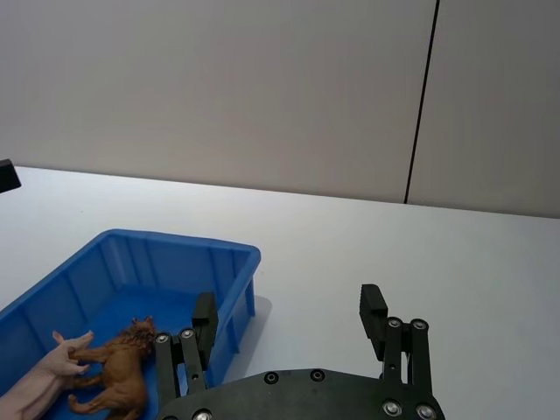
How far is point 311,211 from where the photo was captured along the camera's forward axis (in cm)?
53.8

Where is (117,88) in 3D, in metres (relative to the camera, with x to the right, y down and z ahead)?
(-0.277, -0.209, 0.588)

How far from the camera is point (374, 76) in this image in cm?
48.1

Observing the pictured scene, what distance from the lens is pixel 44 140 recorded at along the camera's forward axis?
68.6 cm

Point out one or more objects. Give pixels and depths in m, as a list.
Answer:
- pink doll (46, 375): 0.262 m
- brown doll (121, 370): 0.271 m
- box (179, 244): 0.345 m

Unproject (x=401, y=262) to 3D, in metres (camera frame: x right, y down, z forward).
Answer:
(0.152, 0.065, 0.429)

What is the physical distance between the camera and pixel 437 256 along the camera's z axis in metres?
0.435

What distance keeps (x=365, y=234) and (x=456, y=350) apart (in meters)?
0.195

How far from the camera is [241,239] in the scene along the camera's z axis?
481 mm

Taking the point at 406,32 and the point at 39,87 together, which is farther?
the point at 39,87

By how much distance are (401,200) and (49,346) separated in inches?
19.54

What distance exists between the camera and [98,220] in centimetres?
53.2

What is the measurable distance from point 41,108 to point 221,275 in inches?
21.87

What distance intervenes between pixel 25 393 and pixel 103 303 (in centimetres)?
12.1

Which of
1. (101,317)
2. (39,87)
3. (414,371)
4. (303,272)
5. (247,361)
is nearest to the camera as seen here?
(414,371)

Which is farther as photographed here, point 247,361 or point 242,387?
point 247,361

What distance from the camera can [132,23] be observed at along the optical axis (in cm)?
53.1

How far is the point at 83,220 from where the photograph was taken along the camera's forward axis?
53.3cm
